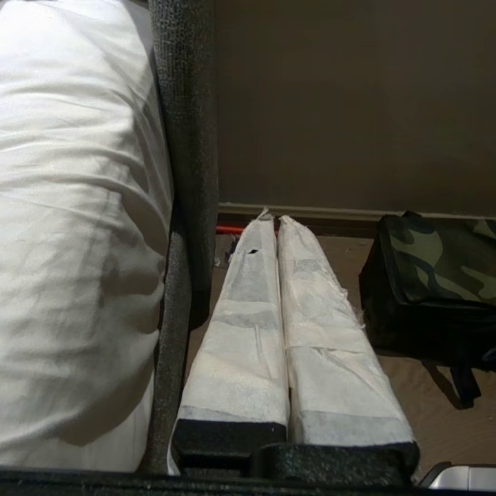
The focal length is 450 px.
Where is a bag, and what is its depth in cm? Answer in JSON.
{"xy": [472, 290], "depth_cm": 72.6}
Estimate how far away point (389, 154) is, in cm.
84.2
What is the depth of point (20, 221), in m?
0.283
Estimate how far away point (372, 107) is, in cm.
76.5
